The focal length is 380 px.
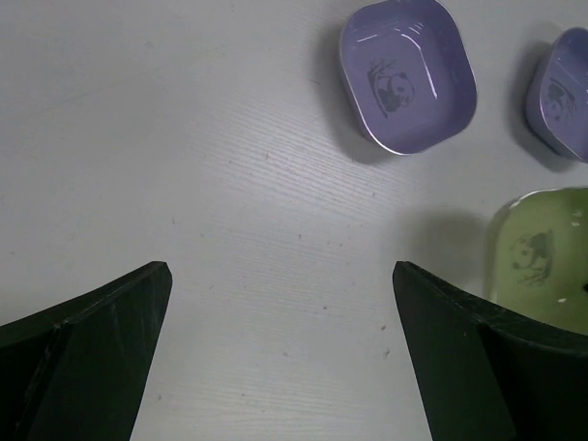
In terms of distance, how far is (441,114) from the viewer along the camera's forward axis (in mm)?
401

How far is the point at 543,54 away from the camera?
46.7cm

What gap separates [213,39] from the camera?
1.082 feet

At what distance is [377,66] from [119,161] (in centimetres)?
26.1

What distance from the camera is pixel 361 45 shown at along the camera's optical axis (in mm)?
373

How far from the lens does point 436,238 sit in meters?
0.407

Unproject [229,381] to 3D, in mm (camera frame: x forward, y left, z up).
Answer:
(329, 57, -142)

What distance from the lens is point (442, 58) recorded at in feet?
1.294

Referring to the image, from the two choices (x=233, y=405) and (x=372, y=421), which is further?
(x=372, y=421)

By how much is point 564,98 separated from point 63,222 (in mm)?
575

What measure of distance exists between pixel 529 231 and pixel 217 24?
342mm

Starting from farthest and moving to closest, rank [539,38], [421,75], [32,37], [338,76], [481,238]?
[539,38]
[481,238]
[421,75]
[338,76]
[32,37]

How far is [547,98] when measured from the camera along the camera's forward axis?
18.38 inches

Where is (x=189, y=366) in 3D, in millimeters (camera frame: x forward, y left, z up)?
(318, 89, -124)

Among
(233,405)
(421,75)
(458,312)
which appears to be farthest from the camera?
(421,75)

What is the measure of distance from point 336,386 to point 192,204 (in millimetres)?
220

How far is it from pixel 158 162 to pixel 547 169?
456mm

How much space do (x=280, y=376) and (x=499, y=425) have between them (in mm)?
294

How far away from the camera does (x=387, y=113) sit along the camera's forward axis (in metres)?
0.387

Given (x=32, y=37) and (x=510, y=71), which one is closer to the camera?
(x=32, y=37)

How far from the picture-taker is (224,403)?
0.328m

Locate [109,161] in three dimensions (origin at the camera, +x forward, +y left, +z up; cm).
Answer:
(30.0, 14.6, 4.6)

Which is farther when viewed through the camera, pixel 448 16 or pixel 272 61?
pixel 448 16
